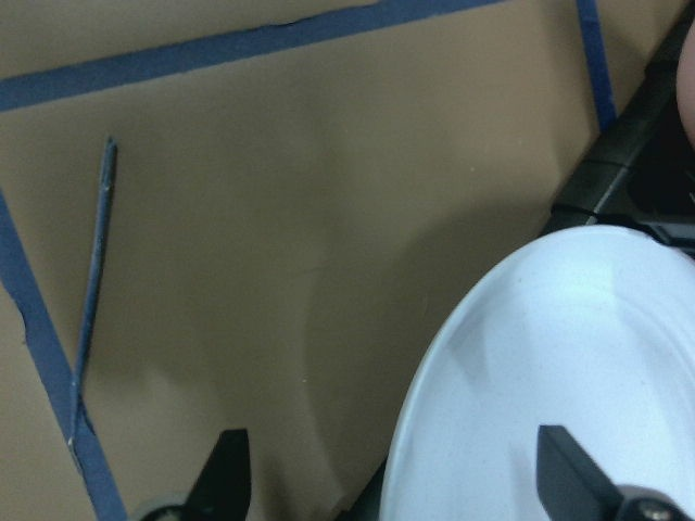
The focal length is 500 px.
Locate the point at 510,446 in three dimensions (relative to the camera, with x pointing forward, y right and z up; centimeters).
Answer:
(19.5, 6.2, -7.3)

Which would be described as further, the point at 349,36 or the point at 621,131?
the point at 621,131

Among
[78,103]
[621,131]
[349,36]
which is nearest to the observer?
[78,103]

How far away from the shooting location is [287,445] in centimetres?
19.1

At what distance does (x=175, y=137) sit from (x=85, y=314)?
0.066m

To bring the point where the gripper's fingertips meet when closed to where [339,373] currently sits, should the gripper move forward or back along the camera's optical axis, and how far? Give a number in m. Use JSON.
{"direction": "forward", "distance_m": 0.034}

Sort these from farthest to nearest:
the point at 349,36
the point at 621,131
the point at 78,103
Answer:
the point at 621,131 > the point at 349,36 > the point at 78,103

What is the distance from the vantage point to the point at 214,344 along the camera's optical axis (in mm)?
179

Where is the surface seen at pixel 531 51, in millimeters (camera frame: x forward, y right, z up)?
(213, 76, 88)

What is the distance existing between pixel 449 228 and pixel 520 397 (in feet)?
0.237

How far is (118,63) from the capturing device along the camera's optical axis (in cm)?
16.4

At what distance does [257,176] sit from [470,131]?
0.293 feet

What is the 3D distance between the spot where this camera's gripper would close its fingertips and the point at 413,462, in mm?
14

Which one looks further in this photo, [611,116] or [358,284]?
[611,116]

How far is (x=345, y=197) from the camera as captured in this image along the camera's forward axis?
19.1cm

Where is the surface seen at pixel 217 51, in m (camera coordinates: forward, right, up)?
(0.173, -0.046, 0.072)

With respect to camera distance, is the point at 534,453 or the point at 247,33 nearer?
the point at 247,33

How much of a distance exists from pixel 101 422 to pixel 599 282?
0.192 meters

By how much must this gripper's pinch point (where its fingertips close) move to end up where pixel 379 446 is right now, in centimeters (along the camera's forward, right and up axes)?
(4.3, -0.1, -1.7)

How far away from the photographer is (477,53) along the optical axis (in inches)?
8.04

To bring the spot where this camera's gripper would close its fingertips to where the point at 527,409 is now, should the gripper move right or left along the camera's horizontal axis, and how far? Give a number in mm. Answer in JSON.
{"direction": "right", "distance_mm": 57}

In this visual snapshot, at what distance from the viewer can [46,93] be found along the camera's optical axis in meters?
0.159

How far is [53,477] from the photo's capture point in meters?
0.167

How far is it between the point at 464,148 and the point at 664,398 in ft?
0.467

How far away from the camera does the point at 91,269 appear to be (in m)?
0.166

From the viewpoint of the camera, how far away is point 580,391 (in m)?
0.207

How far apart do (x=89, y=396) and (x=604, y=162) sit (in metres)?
0.226
